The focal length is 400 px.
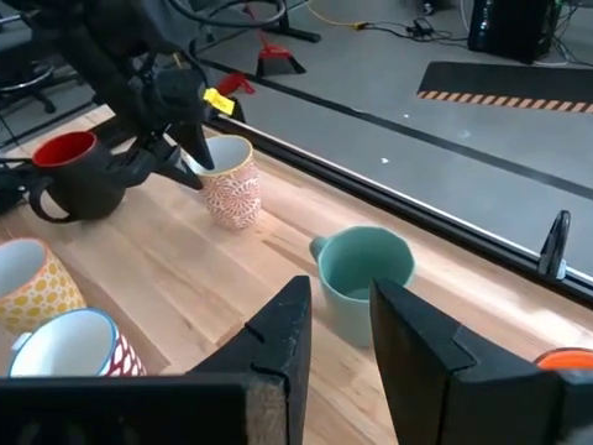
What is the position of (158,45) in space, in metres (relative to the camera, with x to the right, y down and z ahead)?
(-0.116, -0.150, 0.341)

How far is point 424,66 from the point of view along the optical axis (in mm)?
2647

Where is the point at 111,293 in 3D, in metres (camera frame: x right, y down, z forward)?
(-0.229, 0.088, 0.505)

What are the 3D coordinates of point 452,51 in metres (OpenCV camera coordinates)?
(1.077, -1.177, 2.731)

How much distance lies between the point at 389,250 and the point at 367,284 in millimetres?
69

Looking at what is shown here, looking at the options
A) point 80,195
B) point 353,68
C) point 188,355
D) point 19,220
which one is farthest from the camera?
point 353,68

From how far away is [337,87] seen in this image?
260.2 cm

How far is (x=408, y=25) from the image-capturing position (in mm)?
3095

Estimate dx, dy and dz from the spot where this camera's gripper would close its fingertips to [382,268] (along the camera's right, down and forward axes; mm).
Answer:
(76, 29, 305)

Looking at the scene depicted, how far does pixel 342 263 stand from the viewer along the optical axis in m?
0.414

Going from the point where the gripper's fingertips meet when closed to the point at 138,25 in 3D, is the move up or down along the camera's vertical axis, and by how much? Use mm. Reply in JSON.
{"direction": "up", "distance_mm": 179}

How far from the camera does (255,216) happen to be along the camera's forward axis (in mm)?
558

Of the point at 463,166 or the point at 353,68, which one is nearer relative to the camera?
the point at 463,166

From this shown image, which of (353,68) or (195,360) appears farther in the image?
(353,68)

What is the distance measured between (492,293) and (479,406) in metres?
0.428

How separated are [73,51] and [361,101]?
2.224 m

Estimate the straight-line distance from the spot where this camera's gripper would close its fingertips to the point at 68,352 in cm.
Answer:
34.0

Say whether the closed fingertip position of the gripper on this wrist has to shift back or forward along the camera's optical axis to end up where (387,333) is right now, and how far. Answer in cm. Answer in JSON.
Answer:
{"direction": "back", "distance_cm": 2.1}

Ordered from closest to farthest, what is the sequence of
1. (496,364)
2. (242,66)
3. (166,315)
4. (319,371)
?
1. (496,364)
2. (319,371)
3. (166,315)
4. (242,66)

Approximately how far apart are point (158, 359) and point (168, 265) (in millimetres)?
132

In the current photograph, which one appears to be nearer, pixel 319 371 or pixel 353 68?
pixel 319 371

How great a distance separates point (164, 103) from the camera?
1.324ft

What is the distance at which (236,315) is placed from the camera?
458 millimetres

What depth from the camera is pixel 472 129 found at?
6.800 ft

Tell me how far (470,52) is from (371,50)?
26.83 inches

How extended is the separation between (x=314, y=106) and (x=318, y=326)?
7.170 ft

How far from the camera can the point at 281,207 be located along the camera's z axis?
1.897ft
